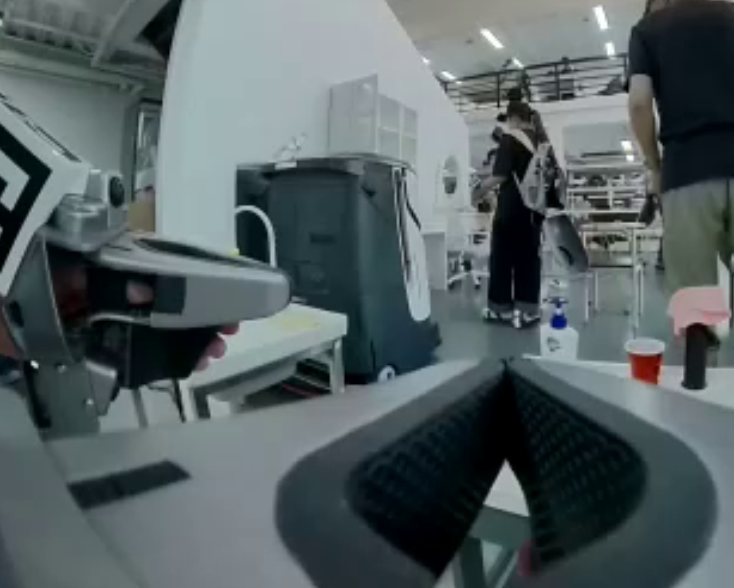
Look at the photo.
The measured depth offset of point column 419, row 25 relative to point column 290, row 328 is 5.2 metres.
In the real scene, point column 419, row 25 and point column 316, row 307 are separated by 7.4 metres, point to point.
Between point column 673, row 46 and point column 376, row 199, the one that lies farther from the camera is point column 376, row 199.
